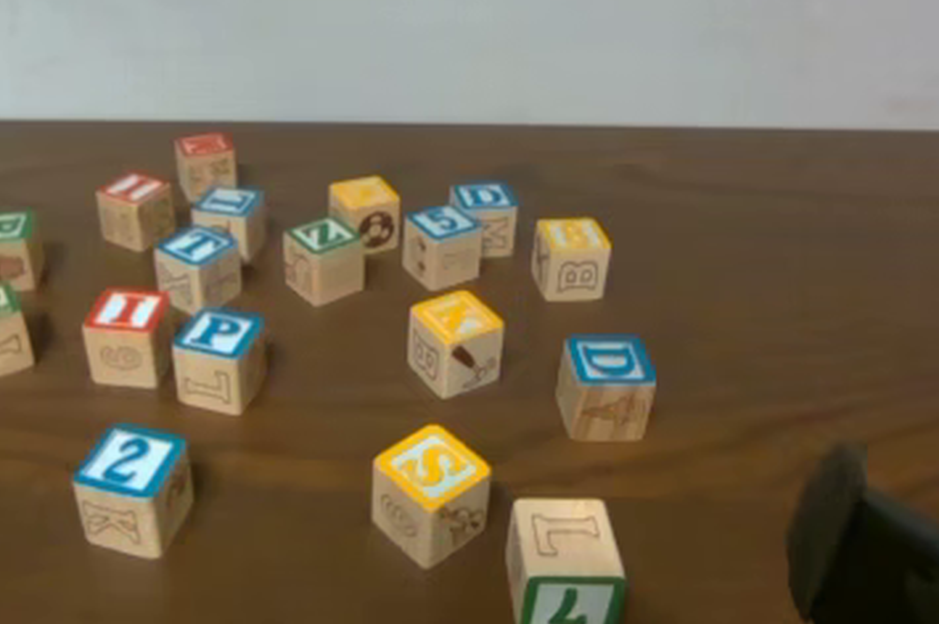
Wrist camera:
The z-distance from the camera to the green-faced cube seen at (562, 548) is 26 cm.
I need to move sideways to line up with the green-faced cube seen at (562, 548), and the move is 6 cm right.
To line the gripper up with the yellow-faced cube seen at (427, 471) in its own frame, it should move 2 cm right and 11 cm down.
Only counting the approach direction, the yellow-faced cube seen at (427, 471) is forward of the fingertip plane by 16 cm.
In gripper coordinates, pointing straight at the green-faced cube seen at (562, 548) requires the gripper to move down.
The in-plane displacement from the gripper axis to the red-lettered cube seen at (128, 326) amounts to 9 cm left and 10 cm down.
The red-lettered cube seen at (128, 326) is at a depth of 35 cm.
